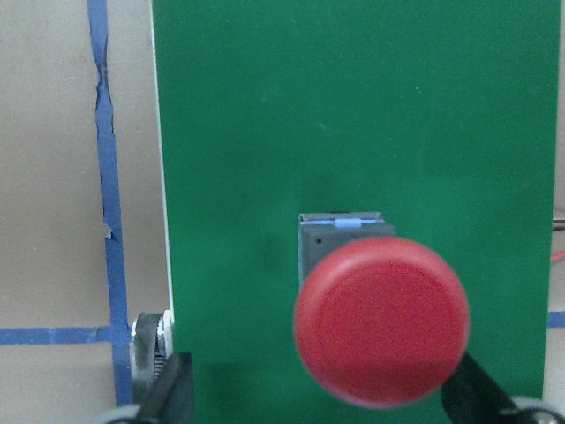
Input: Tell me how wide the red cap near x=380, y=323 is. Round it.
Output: Approx. 4 centimeters
